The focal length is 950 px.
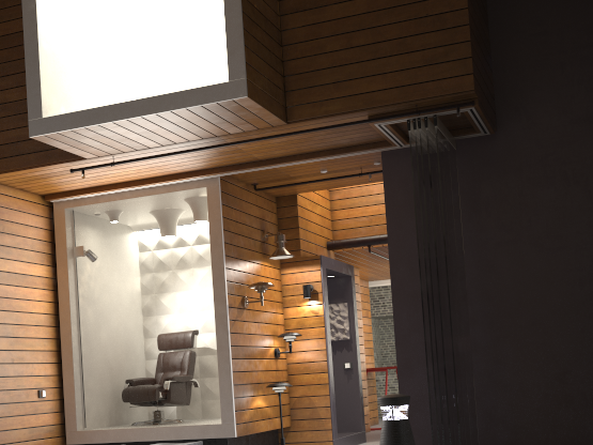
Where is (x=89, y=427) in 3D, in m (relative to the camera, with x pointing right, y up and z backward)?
(-2.31, -2.27, -10.26)

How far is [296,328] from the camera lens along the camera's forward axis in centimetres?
1119

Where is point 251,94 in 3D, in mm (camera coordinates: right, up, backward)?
(-356, 991, -7572)

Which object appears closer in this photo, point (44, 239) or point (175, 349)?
point (44, 239)

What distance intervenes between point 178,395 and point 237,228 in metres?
2.05

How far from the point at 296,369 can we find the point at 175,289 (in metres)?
1.86

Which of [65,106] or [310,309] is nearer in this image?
[65,106]

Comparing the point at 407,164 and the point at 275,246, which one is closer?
the point at 407,164

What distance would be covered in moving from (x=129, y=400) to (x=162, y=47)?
390cm

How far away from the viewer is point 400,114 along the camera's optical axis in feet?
26.5

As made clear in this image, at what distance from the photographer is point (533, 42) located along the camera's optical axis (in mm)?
9147

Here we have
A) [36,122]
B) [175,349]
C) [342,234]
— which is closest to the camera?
[36,122]

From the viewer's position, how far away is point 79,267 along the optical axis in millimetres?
10546

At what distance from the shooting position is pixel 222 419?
374 inches

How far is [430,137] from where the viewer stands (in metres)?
8.22

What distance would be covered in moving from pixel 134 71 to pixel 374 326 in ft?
35.4

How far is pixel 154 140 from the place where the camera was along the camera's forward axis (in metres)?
8.49

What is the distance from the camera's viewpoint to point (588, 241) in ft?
28.7

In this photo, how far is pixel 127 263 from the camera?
38.1 feet

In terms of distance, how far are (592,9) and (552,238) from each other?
6.87 ft

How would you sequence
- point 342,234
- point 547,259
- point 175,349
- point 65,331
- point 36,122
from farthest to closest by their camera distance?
point 342,234, point 175,349, point 65,331, point 547,259, point 36,122

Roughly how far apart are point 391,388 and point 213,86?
39.9 ft

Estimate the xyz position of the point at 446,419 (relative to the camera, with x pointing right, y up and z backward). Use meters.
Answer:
(1.26, -1.66, -7.90)
